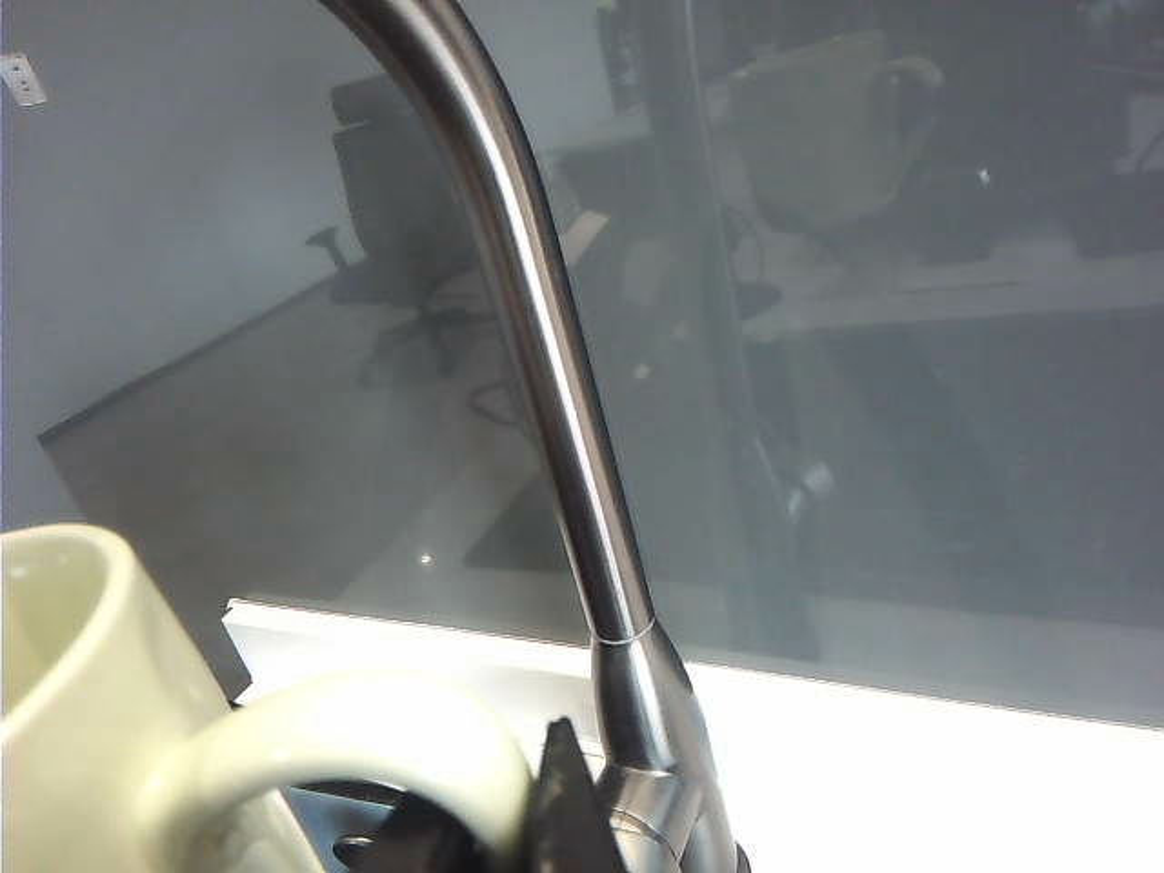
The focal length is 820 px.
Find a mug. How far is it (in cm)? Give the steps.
Position in the image: (826, 150)
Edge pixels: (819, 43), (870, 214)
Size in the image = sqrt((870 - 819)**2 + (214 - 43)**2) = 178 px
True size ~ 5.3 cm
Distance = focal length * true size / size in the image = 820 * 5.3 / 178 = 24.4 cm
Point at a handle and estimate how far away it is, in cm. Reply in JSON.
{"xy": [373, 726], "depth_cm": 7.7}
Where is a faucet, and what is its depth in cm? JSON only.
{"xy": [661, 795], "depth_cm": 29.3}
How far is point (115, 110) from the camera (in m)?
0.365
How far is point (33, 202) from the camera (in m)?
0.414
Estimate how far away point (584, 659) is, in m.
0.415
